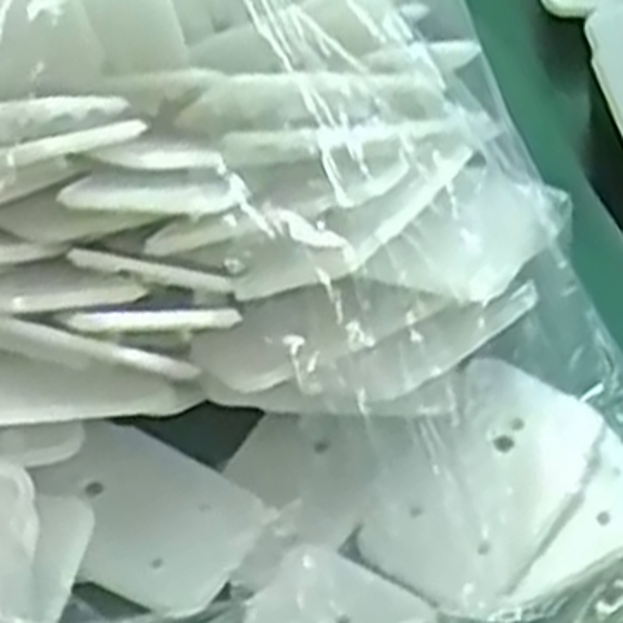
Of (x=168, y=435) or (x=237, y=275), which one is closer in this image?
(x=237, y=275)

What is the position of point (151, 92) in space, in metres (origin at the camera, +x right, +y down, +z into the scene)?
(-0.041, -0.056, 0.342)

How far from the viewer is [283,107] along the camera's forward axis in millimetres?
346

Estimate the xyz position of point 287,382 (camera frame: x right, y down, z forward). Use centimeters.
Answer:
(-0.6, 1.8, 32.5)

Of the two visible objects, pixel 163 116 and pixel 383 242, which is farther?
pixel 163 116

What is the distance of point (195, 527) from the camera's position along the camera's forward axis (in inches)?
13.50

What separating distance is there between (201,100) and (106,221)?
0.040 meters

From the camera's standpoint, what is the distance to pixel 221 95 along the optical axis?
1.108ft

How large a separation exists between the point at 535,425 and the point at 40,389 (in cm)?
12.9

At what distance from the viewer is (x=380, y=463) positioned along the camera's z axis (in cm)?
33.8

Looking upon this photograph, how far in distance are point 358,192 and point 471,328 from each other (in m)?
0.045

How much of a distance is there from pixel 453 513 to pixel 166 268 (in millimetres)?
96

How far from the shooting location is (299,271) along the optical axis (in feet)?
1.004

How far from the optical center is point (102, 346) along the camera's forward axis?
1.043ft

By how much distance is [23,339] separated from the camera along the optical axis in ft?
1.055

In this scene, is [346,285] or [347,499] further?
[347,499]

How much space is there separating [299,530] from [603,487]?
0.270 ft

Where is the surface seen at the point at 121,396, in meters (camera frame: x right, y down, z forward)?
(-0.048, 0.021, 0.330)

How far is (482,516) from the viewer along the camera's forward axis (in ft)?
1.084

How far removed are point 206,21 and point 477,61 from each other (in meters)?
0.078

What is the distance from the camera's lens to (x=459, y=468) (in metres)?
0.336
